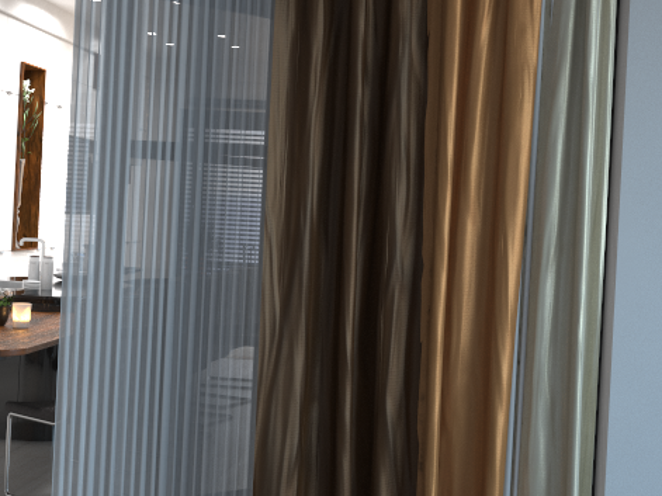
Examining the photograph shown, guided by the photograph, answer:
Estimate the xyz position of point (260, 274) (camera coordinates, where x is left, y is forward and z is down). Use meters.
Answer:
(0.17, 3.10, 0.07)

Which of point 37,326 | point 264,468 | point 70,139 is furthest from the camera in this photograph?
point 37,326

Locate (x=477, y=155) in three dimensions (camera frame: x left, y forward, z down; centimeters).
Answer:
(-35, 299, -22)

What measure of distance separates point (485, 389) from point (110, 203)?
1046 millimetres

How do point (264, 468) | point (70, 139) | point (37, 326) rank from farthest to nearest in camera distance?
point (37, 326) > point (70, 139) > point (264, 468)

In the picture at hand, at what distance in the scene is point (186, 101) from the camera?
3.13 m

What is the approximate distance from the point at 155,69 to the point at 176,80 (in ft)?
0.20

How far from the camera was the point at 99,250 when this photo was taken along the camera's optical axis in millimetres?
3155

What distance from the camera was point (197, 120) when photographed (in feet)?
10.2

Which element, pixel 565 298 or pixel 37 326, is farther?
pixel 37 326

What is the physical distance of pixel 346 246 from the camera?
294 centimetres

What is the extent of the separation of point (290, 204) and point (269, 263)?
0.49 ft

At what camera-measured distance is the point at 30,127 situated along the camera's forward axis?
466 inches

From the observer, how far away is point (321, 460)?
3004 millimetres

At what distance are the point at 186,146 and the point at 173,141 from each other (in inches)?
1.4

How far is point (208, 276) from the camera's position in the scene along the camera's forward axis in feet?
10.3

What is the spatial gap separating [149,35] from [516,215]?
1.02m

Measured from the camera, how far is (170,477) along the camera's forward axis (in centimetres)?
315

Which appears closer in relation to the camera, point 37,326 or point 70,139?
point 70,139

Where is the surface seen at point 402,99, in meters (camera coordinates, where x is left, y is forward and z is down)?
(-0.17, 2.98, -0.36)

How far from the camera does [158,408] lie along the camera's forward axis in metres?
3.13

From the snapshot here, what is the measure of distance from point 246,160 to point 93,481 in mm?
895

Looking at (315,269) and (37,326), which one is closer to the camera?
(315,269)
